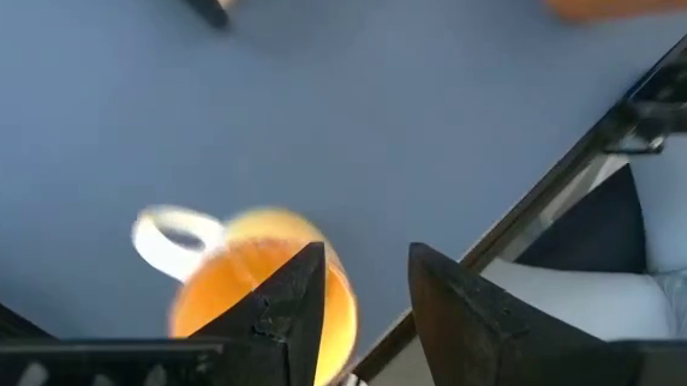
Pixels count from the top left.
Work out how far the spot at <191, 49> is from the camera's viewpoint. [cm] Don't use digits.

twenty-three centimetres

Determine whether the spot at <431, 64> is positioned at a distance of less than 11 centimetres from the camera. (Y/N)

N

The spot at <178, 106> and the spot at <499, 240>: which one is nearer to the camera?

the spot at <178, 106>

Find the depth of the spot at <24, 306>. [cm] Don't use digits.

twenty-five centimetres

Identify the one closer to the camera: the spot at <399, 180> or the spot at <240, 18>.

the spot at <240, 18>

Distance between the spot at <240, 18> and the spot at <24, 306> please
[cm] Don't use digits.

twenty-four centimetres

